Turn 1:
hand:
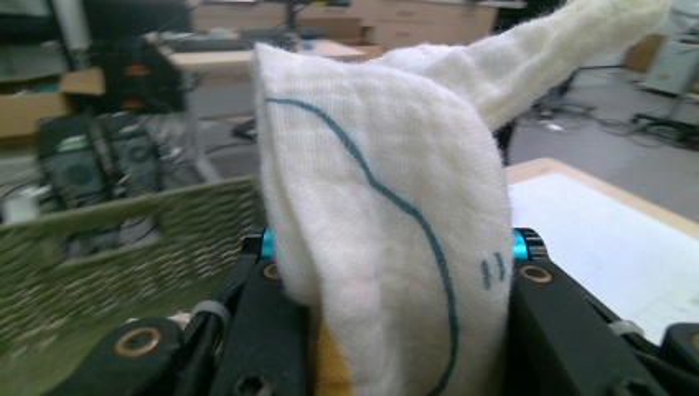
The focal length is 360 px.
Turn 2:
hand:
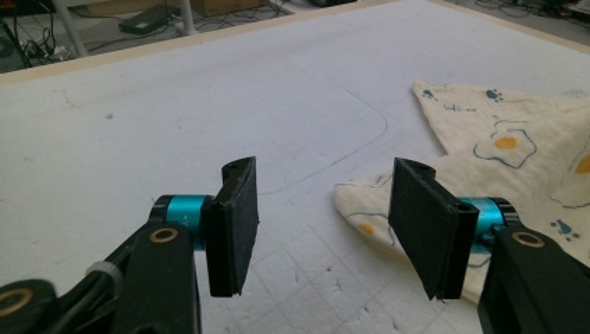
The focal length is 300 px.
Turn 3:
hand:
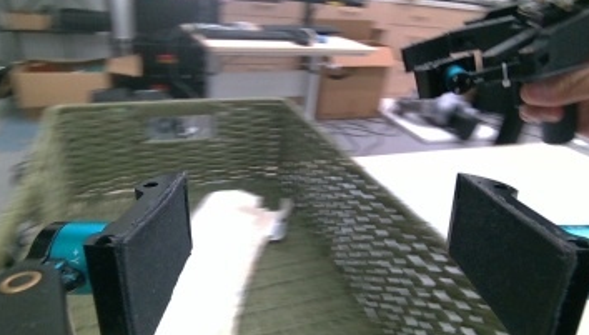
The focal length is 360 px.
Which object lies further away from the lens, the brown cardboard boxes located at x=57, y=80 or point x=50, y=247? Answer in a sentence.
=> The brown cardboard boxes located at x=57, y=80 are deeper.
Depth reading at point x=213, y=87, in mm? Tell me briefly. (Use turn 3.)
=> 1919 millimeters from the camera.
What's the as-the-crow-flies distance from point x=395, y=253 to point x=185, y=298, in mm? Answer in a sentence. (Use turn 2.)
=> It comes to 137 millimeters.
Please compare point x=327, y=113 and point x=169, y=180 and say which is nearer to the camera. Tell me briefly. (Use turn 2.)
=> Point x=169, y=180.
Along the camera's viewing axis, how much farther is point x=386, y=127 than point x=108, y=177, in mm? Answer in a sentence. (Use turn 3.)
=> Point x=386, y=127 is farther by 2228 millimeters.
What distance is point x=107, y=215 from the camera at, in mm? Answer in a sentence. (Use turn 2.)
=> The depth is 172 millimeters.
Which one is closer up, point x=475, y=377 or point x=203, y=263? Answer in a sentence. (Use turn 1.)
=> Point x=475, y=377 is in front.
